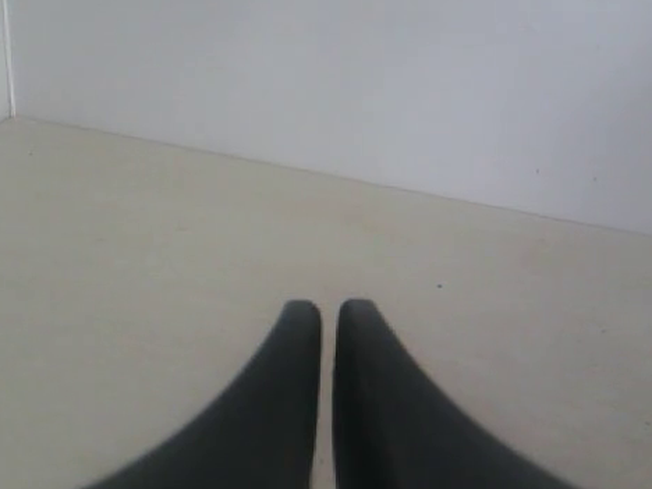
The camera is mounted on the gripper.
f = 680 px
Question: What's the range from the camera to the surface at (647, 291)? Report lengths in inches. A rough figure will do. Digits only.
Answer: 23

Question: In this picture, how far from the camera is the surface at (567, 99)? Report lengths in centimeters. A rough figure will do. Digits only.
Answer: 63

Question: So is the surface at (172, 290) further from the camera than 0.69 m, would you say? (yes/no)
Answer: No.

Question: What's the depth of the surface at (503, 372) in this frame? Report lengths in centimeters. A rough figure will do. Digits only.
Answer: 47

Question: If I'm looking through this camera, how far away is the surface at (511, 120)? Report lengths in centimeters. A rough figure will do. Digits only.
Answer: 65

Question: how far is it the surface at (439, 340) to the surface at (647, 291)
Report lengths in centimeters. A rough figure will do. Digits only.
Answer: 22

